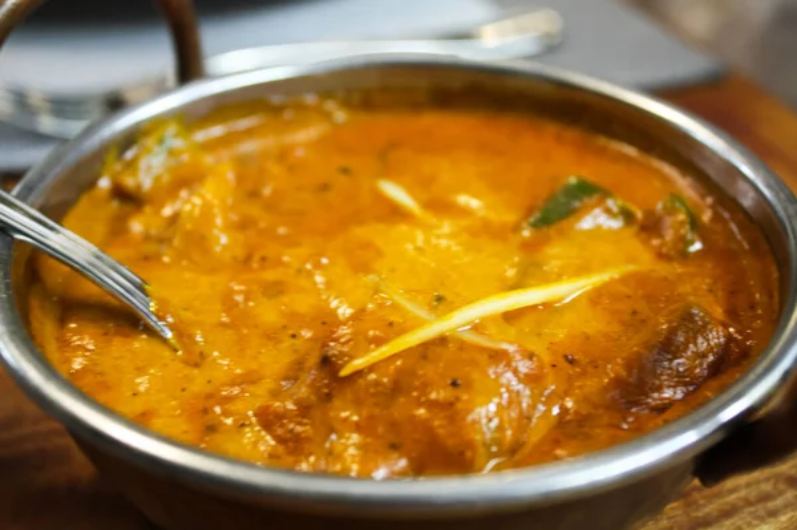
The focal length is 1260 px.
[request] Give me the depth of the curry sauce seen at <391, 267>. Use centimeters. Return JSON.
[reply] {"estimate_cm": 22.9}
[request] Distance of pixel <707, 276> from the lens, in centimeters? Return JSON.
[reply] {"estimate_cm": 23.5}
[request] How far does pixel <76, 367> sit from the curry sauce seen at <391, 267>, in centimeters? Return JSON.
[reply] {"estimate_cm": 5.8}
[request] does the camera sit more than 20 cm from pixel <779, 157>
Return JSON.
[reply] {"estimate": true}
